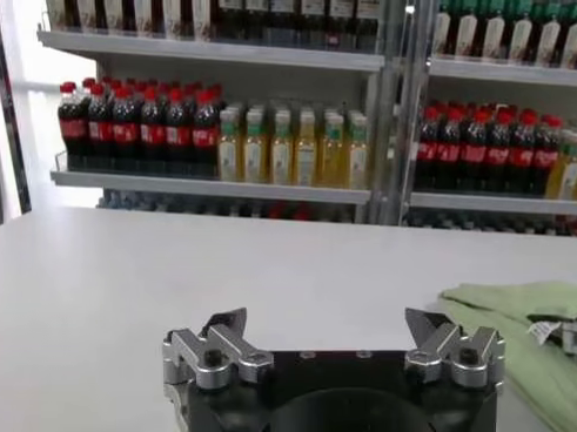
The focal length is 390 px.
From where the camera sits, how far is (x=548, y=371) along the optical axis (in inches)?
11.81

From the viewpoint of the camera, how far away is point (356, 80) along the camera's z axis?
134.6 centimetres

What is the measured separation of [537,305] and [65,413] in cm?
42.8

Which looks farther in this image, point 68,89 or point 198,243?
point 68,89

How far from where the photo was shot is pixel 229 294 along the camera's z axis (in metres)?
0.415

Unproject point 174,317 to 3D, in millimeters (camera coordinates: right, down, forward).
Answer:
(-109, 97, 373)

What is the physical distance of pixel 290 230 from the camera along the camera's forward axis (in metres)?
0.587

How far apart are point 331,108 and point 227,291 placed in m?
0.904

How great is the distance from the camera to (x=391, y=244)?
1.840 ft

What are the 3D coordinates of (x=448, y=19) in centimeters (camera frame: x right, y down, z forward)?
(41.7, -51.2, 99.4)

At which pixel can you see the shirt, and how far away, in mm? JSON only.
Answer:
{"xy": [539, 342], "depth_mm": 326}

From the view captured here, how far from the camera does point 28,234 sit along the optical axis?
20.62 inches

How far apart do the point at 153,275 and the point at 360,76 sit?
1.128m

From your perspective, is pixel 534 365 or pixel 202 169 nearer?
pixel 534 365

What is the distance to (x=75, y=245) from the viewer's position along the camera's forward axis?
1.647ft

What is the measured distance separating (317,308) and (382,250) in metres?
0.177

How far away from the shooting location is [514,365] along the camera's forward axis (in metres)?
0.311

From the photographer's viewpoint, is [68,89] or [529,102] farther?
[529,102]
